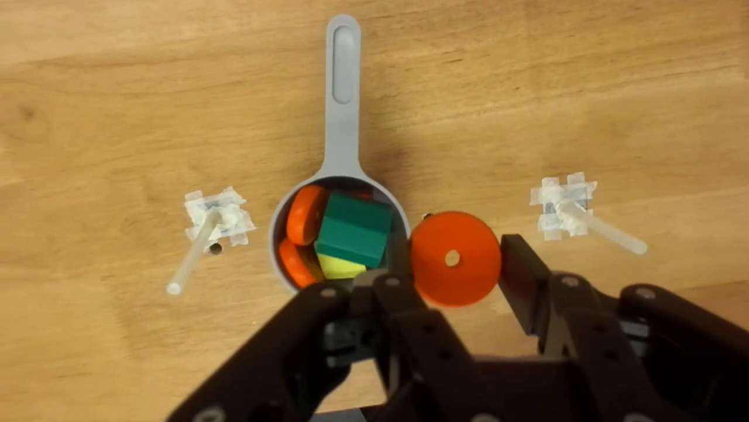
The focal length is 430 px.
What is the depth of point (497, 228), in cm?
32.1
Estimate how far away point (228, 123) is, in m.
0.296
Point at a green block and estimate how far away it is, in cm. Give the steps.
Location: (354, 228)
Endpoints: (345, 260), (363, 199)
Apparent size = sqrt((363 - 345)**2 + (260 - 199)**2) = 64 px
True size ~ 3.7 cm
Depth = focal length * true size / apparent size = 430 * 3.7 / 64 = 24.9 cm
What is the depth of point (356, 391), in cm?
35.2
